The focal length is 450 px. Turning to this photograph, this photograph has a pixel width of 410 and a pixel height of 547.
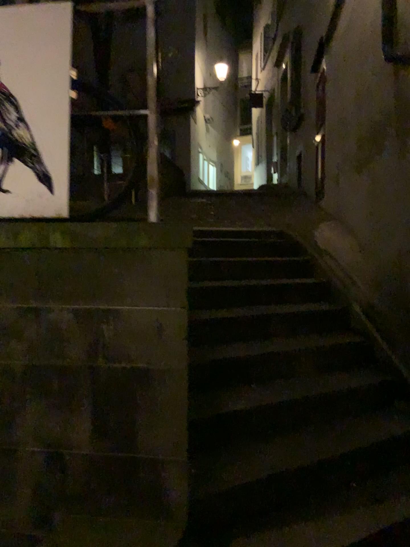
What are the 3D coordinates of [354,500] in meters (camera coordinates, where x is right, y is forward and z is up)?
(0.71, 2.15, -1.10)

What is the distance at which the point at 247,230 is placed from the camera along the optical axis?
477cm

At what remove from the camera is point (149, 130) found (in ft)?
6.17

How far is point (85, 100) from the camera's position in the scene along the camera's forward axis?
1992mm

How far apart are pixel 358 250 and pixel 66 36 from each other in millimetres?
2990

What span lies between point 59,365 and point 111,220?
2.05 ft

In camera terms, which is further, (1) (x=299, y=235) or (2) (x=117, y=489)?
(1) (x=299, y=235)

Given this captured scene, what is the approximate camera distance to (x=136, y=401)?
180 cm

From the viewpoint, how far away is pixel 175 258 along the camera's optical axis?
1.76 m

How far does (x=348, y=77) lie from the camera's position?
4531 millimetres

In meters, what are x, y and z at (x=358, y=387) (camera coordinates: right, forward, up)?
(0.98, 2.87, -0.75)

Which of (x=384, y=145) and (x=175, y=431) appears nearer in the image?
(x=175, y=431)

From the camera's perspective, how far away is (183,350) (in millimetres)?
1782

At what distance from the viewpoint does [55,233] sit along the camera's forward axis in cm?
182

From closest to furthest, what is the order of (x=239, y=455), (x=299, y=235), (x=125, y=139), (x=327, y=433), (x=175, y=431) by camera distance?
(x=175, y=431) < (x=125, y=139) < (x=239, y=455) < (x=327, y=433) < (x=299, y=235)

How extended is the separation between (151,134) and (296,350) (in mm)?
1876

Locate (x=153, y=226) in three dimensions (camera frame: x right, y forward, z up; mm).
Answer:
(-196, 1763, 159)

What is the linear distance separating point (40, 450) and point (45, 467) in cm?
7

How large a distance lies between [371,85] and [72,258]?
2.98 meters

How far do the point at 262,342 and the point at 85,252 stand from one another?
1.67 meters

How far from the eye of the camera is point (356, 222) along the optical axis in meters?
4.07

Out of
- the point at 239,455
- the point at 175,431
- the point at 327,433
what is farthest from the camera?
the point at 327,433

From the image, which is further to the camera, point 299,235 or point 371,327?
point 299,235
